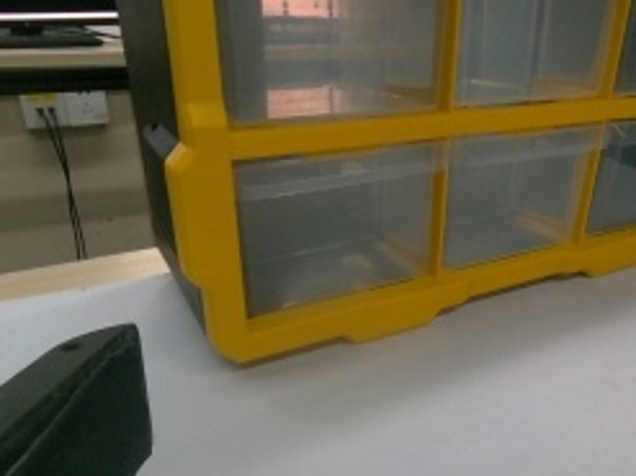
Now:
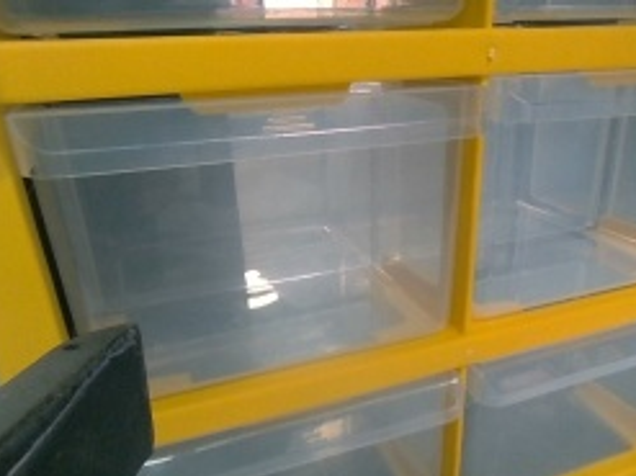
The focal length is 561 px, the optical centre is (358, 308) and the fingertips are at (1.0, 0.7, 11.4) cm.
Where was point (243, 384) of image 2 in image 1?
[305, 124]
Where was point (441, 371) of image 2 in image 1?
[433, 138]
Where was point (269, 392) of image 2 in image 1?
[322, 131]
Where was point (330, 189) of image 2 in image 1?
out of view
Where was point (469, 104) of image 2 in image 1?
out of view
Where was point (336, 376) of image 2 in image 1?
[365, 127]
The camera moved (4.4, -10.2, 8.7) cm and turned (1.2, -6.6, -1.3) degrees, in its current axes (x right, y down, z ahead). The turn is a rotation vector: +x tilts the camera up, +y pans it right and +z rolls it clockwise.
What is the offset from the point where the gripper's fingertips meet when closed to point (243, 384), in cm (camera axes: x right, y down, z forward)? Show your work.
Match in image 1: (305, 124)
Lens distortion: small
Corrected for the turn = (305, 124) rotated by (-1.2, 6.6, 1.3) degrees = (374, 137)
Parallax in y = 137 - 384 = -247 px
Pixels from centre = 137 - 308 = -171 px
Depth = (focal length * move down - pixels from centre * move ahead) / parallax = (561 * (-10.2) - (-171) * 8.7) / (-247) = (-5722.2 - (-1487.7)) / (-247) = -4234.5 / (-247) = 17.1 cm
Right of the camera = (x - centre x) * depth / focal length = (243 - 358) * 17.1 / 561 = -3.5 cm
Down from the camera = (y - centre y) * depth / focal length = (384 - 308) * 17.1 / 561 = 2.3 cm
From the fingertips = (right, down, depth) - fingertips = (-3.5, 2.3, 17.1) - (1.0, 0.7, 11.4) = (-4.5, 1.6, 5.7) cm
Between the fingers? no
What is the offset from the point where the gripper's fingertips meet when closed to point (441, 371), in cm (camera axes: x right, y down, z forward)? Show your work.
Match in image 1: (433, 138)
Lens distortion: small
Corrected for the turn = (433, 138) rotated by (-1.2, 6.6, 1.3) degrees = (503, 150)
Parallax in y = 150 - 371 = -221 px
Pixels from centre = 150 - 308 = -158 px
Depth = (focal length * move down - pixels from centre * move ahead) / parallax = (561 * (-10.2) - (-158) * 8.7) / (-221) = (-5722.2 - (-1374.6)) / (-221) = -4347.6 / (-221) = 19.7 cm
Right of the camera = (x - centre x) * depth / focal length = (441 - 358) * 19.7 / 561 = 2.9 cm
Down from the camera = (y - centre y) * depth / focal length = (371 - 308) * 19.7 / 561 = 2.2 cm
From the fingertips = (right, down, depth) - fingertips = (2.9, 2.2, 19.7) - (1.0, 0.7, 11.4) = (1.9, 1.5, 8.3) cm
Between the fingers? no
